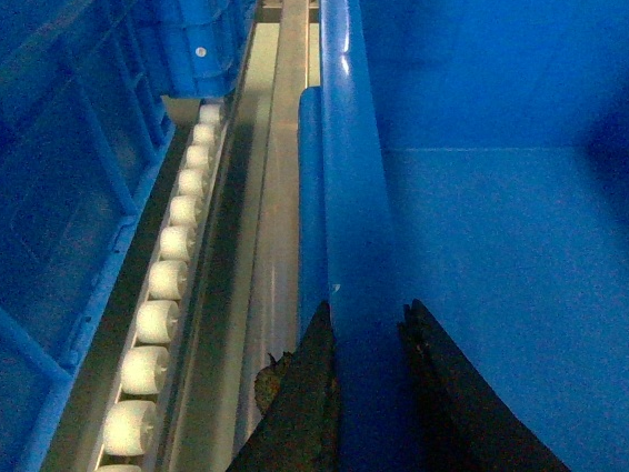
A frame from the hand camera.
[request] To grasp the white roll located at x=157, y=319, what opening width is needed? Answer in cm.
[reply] 2.6 cm.
